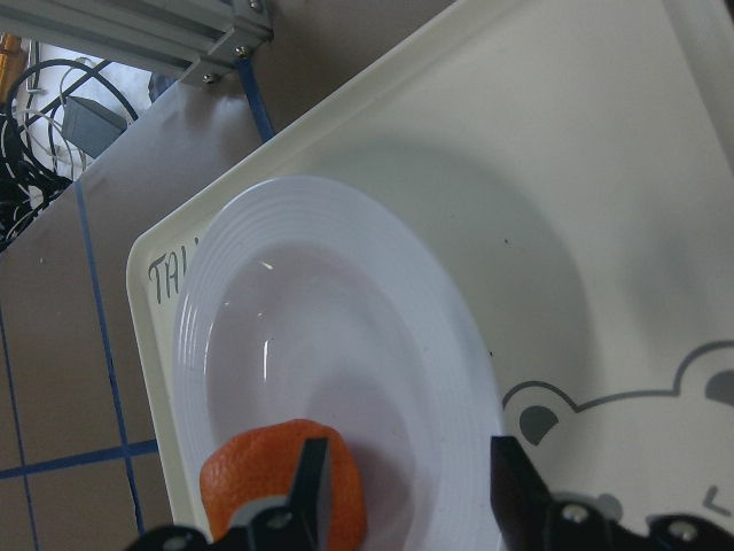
<question>Please report the distance between the fingertips and the plate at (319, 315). [cm] Format: JSON</question>
<answer>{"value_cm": 12.3}</answer>
